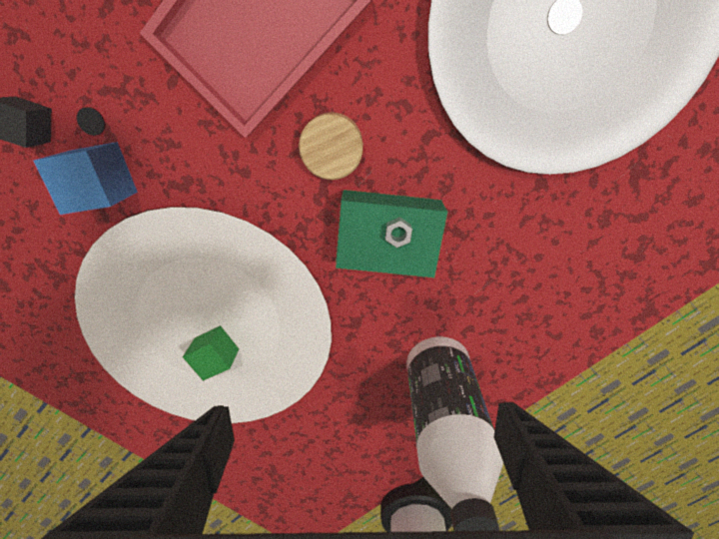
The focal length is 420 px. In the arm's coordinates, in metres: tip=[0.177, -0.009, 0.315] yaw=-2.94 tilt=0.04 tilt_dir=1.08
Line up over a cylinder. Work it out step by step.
Cylinder: pixel (331, 146)
Going straight down, the gripper lands at: (367, 204)
Offset right in the picture ≈ -0.028 m
Offset up in the picture ≈ 0.042 m
Picture right, in the arm's axes = (cos(yaw), sin(yaw)) = (cos(-2.94), sin(-2.94)) = (-0.980, -0.200)
Picture up, in the arm's axes = (-sin(yaw), cos(yaw)) = (0.200, -0.980)
Move = offset right · picture right + offset up · picture up = -0.028 · (-0.980, -0.200) + 0.042 · (0.200, -0.980) = (0.036, -0.036) m
Goal = tip + move = (0.177, -0.009) + (0.036, -0.036) = (0.213, -0.045) m
Distance to move = √(0.036² + (-0.036)²) = 0.051 m
Already lined up (within 0.02 m)? 0.051 ≥ 0.02, so no
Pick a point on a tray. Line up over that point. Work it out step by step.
Tray: pixel (248, 48)
Going straight down, the gripper lands at: (367, 204)
Offset right in the picture ≈ -0.088 m
Offset up in the picture ≈ 0.111 m
Picture right, in the arm's axes = (cos(yaw), sin(yaw)) = (cos(-2.94), sin(-2.94)) = (-0.980, -0.200)
Picture up, in the arm's axes = (-sin(yaw), cos(yaw)) = (0.200, -0.980)
Move = offset right · picture right + offset up · picture up = -0.088 · (-0.980, -0.200) + 0.111 · (0.200, -0.980) = (0.108, -0.091) m
Goal = tip + move = (0.177, -0.009) + (0.108, -0.091) = (0.285, -0.100) m
Distance to move = √(0.108² + (-0.091)²) = 0.141 m
Already lined up (within 0.02 m)? 0.141 ≥ 0.02, so no
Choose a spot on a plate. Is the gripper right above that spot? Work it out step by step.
Plate: pixel (569, 76)
Going straight down, the gripper lands at: (367, 204)
Offset right in the picture ≈ 0.153 m
Offset up in the picture ≈ 0.088 m
Picture right, in the arm's axes = (cos(yaw), sin(yaw)) = (cos(-2.94), sin(-2.94)) = (-0.980, -0.200)
Picture up, in the arm's axes = (-sin(yaw), cos(yaw)) = (0.200, -0.980)
Move = offset right · picture right + offset up · picture up = 0.153 · (-0.980, -0.200) + 0.088 · (0.200, -0.980) = (-0.132, -0.117) m
Goal = tip + move = (0.177, -0.009) + (-0.132, -0.117) = (0.045, -0.126) m
Distance to move = √((-0.132)² + (-0.117)²) = 0.176 m
Lined up (within 0.02 m)? 0.176 ≥ 0.02, so no
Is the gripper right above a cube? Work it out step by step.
Cube: pixel (211, 353)
Going straight down, the gripper lands at: (367, 204)
Offset right in the picture ≈ -0.148 m
Offset up in the picture ≈ -0.143 m
Picture right, in the arm's axes = (cos(yaw), sin(yaw)) = (cos(-2.94), sin(-2.94)) = (-0.980, -0.200)
Picture up, in the arm's axes = (-sin(yaw), cos(yaw)) = (0.200, -0.980)
Move = offset right · picture right + offset up · picture up = -0.148 · (-0.980, -0.200) + (-0.143) · (0.200, -0.980) = (0.116, 0.170) m
Goal = tip + move = (0.177, -0.009) + (0.116, 0.170) = (0.293, 0.161) m
Distance to move = √(0.116² + 0.170²) = 0.206 m
Lined up (within 0.02 m)? 0.206 ≥ 0.02, so no
